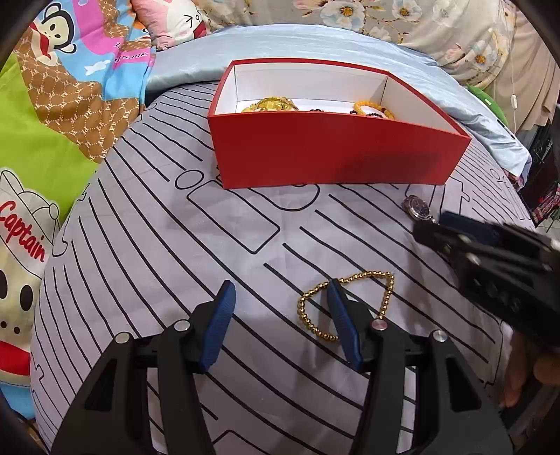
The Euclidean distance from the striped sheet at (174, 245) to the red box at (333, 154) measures 129mm.
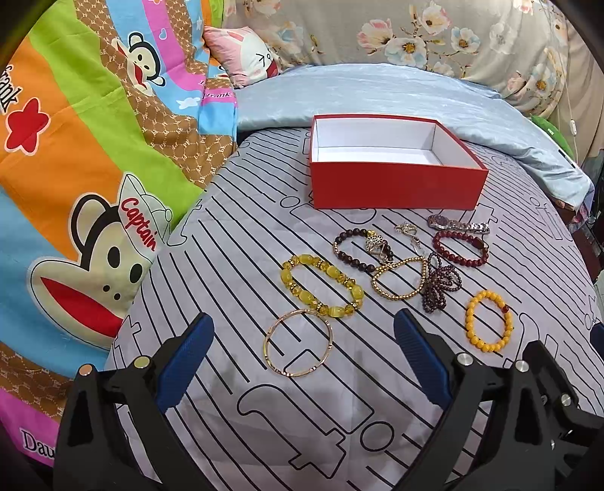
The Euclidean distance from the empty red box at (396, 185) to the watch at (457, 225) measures 93mm.
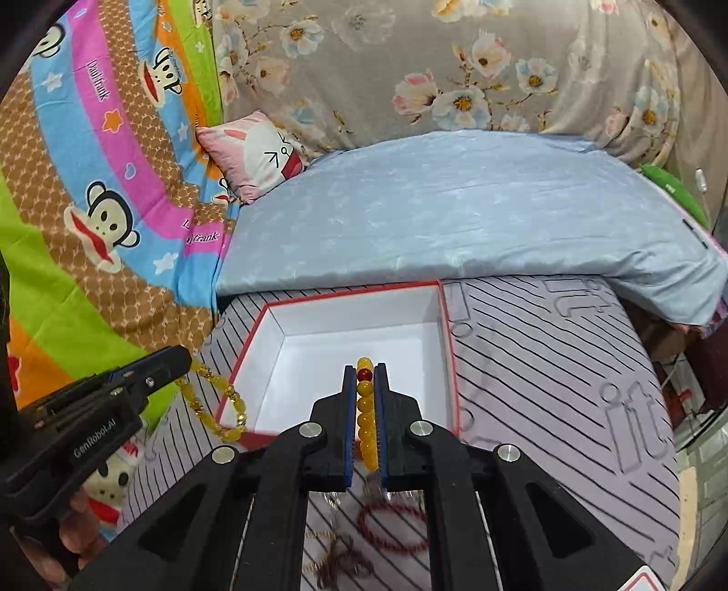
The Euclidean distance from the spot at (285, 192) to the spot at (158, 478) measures 844mm.
